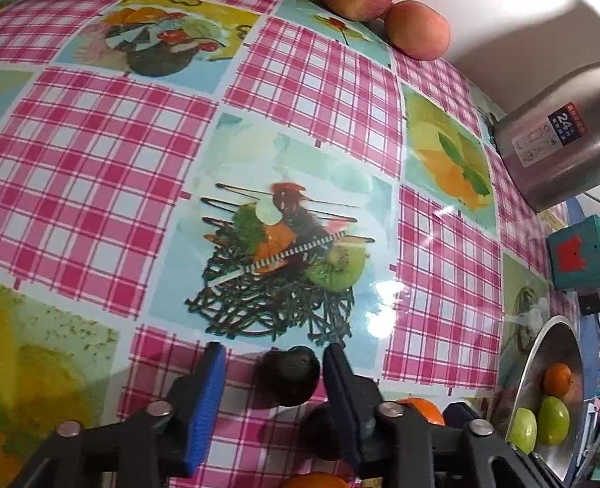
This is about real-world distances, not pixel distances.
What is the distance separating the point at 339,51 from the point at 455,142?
0.13m

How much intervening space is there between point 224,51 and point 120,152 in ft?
0.33

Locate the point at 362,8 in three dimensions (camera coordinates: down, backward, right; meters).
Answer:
(-0.231, -0.236, 0.067)

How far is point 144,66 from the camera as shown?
0.15 meters

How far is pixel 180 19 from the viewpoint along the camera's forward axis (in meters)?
0.17

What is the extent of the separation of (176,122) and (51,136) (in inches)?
2.72

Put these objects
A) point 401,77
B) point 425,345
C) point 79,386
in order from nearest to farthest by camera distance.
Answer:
point 79,386 → point 425,345 → point 401,77

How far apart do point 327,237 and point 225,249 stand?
0.05 m

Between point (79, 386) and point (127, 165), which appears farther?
point (127, 165)

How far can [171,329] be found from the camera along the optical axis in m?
0.12

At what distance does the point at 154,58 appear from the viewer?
150 mm

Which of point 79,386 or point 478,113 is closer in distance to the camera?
point 79,386

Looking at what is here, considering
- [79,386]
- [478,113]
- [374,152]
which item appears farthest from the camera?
[478,113]

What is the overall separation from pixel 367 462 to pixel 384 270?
118 mm

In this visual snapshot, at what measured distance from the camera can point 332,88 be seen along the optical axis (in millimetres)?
196

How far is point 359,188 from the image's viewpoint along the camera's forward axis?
17.9 cm

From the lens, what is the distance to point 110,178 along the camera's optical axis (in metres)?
0.12

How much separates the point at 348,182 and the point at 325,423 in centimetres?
12.8

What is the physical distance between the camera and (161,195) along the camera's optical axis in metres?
0.13

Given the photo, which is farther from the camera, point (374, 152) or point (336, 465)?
point (374, 152)

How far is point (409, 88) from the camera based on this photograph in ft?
0.80

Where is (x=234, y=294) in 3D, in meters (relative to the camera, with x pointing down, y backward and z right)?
(0.022, -0.132, -0.029)

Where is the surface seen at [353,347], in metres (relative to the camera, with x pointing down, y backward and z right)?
(0.051, -0.147, 0.028)
